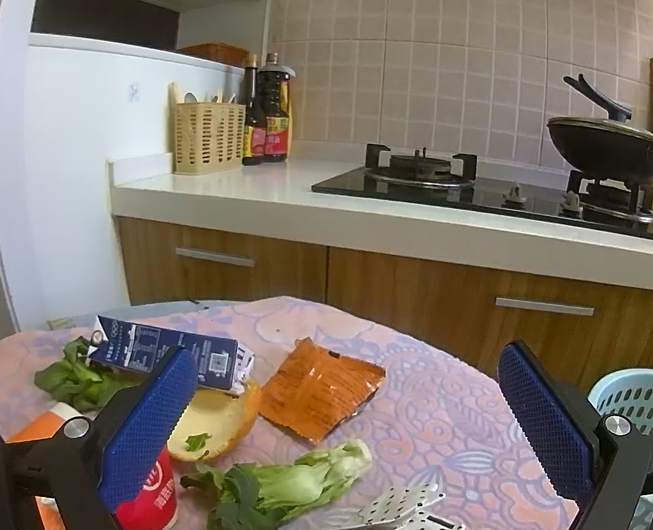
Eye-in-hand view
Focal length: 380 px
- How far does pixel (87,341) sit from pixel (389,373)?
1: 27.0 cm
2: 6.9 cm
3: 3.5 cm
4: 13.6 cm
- 1
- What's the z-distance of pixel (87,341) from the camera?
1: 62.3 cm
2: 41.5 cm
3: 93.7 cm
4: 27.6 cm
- 4
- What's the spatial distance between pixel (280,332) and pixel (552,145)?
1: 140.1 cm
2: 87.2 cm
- 2
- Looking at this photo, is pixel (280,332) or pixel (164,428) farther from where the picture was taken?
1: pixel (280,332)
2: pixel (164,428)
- 1
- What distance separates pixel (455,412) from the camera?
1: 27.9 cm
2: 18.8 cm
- 1
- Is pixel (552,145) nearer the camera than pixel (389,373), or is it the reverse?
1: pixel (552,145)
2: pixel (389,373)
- 2
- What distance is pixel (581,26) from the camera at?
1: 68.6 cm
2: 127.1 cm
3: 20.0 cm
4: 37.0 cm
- 1
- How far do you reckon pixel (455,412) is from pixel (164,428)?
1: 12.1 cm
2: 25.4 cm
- 2
